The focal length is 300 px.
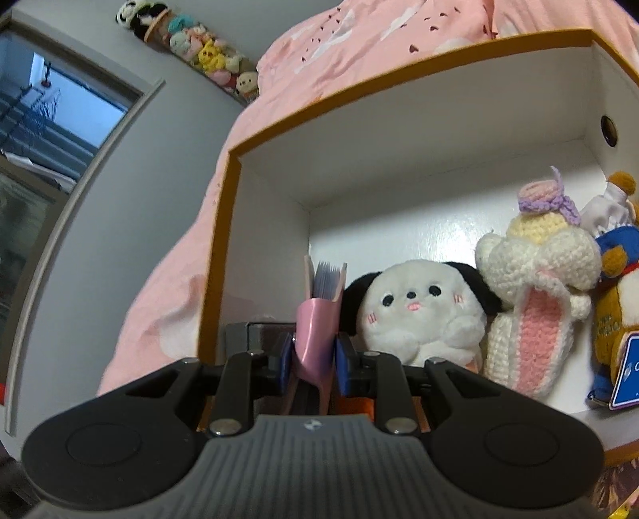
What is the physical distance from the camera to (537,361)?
10.8 cm

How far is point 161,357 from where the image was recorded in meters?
0.249

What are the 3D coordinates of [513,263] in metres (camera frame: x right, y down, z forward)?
(0.097, -0.003, 0.122)

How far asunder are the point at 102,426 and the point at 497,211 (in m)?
0.247

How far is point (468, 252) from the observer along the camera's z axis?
19.8cm

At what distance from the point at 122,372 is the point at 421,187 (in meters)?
0.333

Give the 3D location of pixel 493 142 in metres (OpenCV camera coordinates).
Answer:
(0.132, -0.094, 0.179)

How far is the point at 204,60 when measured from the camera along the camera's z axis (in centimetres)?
138.7

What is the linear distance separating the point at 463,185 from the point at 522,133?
68 mm

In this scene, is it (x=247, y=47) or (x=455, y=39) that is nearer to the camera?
(x=455, y=39)

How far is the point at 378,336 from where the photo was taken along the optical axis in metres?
0.154

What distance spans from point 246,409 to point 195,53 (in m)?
1.972

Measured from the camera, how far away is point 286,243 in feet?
0.857

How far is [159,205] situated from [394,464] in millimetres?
1472

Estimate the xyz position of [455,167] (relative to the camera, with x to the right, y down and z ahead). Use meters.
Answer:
(0.113, -0.082, 0.213)

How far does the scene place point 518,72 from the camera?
11.7cm

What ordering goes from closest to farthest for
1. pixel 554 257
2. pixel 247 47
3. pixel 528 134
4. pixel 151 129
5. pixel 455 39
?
pixel 554 257 → pixel 528 134 → pixel 455 39 → pixel 151 129 → pixel 247 47

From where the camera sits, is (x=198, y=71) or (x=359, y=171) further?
(x=198, y=71)

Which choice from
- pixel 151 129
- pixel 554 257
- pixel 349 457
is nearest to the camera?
pixel 349 457

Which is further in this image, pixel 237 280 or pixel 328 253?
pixel 328 253

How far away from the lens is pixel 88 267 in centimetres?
96.7

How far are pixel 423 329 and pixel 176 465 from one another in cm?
12.7

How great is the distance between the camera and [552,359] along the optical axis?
10.2 centimetres
